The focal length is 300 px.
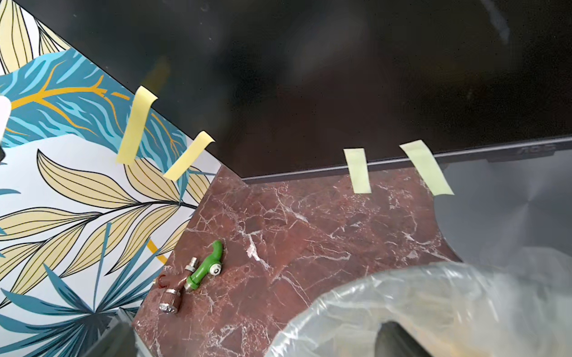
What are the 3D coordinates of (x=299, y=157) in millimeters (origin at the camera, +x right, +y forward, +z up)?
(13, 348, 23)

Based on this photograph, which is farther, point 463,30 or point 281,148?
point 281,148

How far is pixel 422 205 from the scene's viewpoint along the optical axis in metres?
0.47

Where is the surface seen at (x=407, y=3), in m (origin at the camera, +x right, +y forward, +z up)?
(0.068, 0.179, 0.094)

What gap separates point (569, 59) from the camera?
0.19 meters

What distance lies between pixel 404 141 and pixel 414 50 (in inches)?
4.01

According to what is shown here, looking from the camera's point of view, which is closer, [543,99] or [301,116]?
[543,99]

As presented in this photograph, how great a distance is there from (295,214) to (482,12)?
0.44m

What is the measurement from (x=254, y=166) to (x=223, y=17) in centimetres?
20.6

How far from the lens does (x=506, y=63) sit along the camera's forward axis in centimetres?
20.2

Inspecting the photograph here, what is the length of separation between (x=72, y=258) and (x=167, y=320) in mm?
235

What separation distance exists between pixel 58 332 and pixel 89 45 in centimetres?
64.1

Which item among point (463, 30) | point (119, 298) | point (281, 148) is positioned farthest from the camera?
point (119, 298)

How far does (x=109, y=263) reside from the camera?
2.187ft

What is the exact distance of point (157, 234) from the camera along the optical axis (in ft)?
2.44

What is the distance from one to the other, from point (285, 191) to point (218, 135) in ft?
0.99

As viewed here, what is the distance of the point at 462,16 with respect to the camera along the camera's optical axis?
181 mm

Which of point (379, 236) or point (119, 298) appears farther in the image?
point (119, 298)

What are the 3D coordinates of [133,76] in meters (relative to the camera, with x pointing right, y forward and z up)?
(-0.143, 0.268, 0.090)

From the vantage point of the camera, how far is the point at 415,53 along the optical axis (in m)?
0.21

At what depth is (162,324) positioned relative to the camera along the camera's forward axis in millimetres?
613

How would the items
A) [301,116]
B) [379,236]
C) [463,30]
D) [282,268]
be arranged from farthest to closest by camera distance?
1. [282,268]
2. [379,236]
3. [301,116]
4. [463,30]

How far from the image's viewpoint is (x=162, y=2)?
0.19 m
